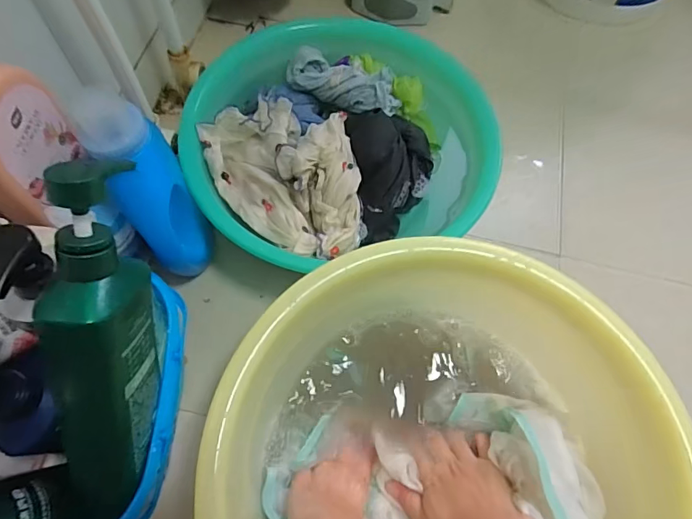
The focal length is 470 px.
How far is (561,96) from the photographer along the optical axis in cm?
74.9

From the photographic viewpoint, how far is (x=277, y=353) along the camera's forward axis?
1.323ft

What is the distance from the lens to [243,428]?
38.1 cm

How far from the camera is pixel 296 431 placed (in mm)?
450

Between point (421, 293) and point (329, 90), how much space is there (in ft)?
0.969

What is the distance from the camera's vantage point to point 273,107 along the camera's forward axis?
573 mm

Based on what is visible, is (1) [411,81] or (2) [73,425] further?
(1) [411,81]

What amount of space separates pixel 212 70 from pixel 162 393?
0.381m

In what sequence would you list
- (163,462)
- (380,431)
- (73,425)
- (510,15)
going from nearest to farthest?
(73,425) → (163,462) → (380,431) → (510,15)

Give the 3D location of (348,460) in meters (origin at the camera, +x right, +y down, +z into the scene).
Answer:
(0.002, 0.199, 0.463)

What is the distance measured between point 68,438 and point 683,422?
479 millimetres

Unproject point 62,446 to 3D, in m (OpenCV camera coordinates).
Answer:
(-0.210, 0.139, 0.348)

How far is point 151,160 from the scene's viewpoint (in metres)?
0.444

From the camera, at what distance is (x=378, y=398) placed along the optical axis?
0.483 metres

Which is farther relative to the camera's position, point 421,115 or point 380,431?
point 421,115

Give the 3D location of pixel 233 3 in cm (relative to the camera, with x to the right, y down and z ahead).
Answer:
(-18.8, -42.8, 78.3)

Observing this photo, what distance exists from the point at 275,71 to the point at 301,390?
1.353ft

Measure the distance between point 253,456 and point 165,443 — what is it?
0.251 feet

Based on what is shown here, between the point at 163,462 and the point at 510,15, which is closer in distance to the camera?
the point at 163,462

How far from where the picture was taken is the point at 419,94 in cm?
61.8

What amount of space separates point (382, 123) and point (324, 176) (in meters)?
0.097

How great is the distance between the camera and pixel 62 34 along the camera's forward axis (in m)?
0.473

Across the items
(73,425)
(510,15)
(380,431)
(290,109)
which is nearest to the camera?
(73,425)
